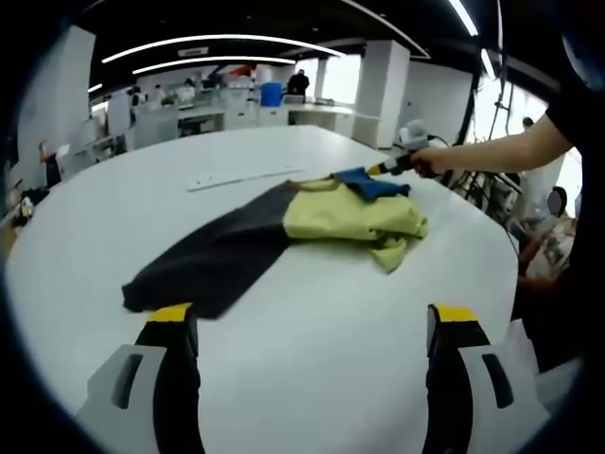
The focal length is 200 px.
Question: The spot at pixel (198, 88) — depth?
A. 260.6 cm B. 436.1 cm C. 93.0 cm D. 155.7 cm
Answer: B.

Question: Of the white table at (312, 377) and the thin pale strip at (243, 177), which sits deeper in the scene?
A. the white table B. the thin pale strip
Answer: B.

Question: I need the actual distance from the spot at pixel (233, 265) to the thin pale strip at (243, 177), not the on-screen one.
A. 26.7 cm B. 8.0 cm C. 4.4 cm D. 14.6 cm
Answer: A.

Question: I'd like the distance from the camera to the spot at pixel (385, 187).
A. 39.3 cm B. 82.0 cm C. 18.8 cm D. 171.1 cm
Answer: A.

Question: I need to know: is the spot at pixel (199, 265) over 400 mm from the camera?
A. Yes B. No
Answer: B.

